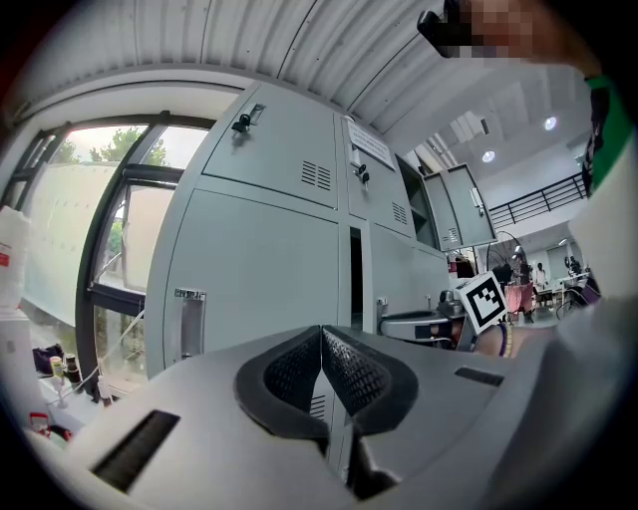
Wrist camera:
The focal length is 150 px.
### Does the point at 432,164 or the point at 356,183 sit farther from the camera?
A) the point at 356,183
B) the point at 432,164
B

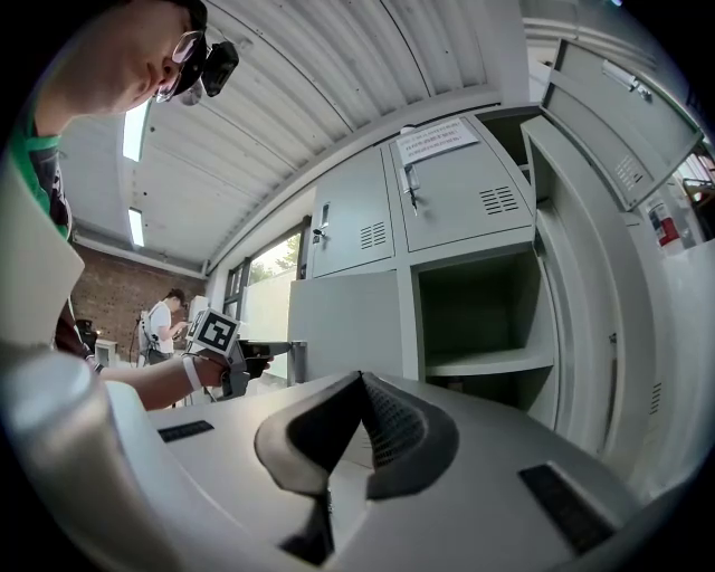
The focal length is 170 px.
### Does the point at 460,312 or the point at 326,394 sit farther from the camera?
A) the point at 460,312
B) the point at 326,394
A

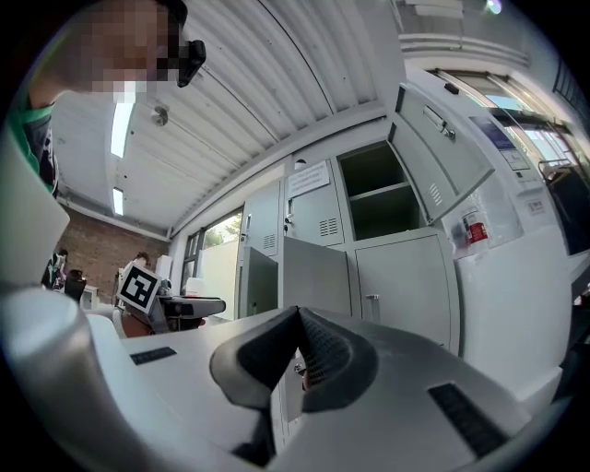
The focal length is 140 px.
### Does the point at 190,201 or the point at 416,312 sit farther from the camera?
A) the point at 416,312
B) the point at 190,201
B

